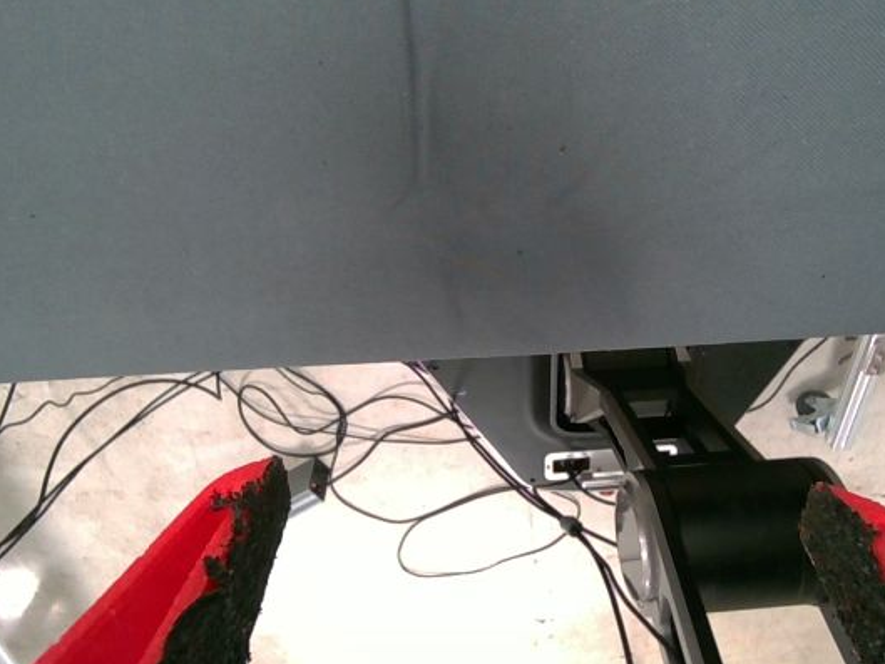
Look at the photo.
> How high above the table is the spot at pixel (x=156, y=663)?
Its height is 16.9 cm.
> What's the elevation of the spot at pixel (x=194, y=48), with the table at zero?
Its height is 0.0 cm.
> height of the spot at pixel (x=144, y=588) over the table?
It's 16.0 cm up.
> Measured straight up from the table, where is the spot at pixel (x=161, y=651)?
Its height is 16.8 cm.
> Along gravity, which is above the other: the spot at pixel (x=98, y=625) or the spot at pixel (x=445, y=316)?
The spot at pixel (x=98, y=625) is higher.
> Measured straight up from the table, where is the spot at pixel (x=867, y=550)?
Its height is 15.4 cm.
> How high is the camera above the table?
The camera is at 20.7 cm.
